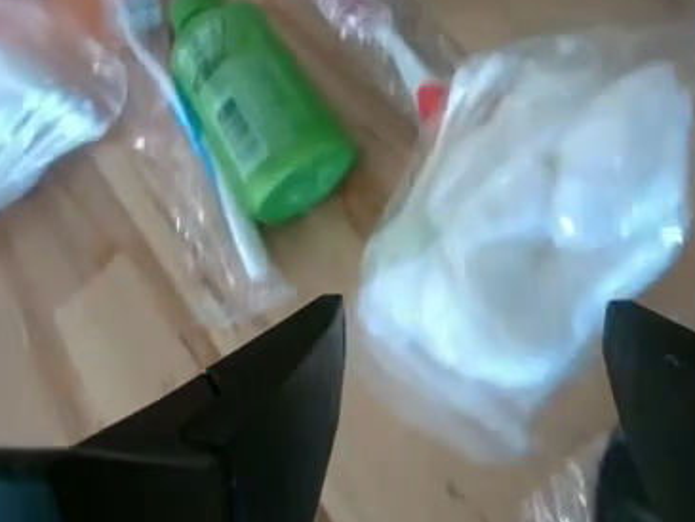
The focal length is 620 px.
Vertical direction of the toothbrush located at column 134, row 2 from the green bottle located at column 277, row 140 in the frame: up
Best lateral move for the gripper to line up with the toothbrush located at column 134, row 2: left.
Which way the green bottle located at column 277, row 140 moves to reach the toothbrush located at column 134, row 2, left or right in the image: left.
